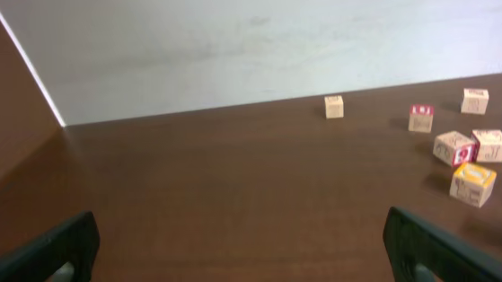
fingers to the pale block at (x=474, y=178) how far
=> 32.5 centimeters.
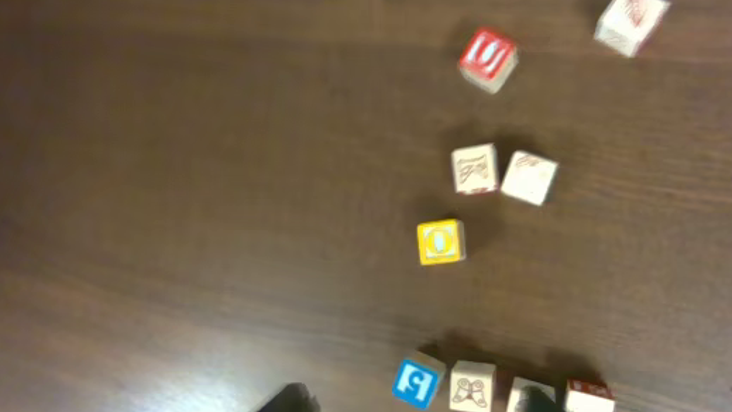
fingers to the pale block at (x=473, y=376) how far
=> 24.9 centimeters.
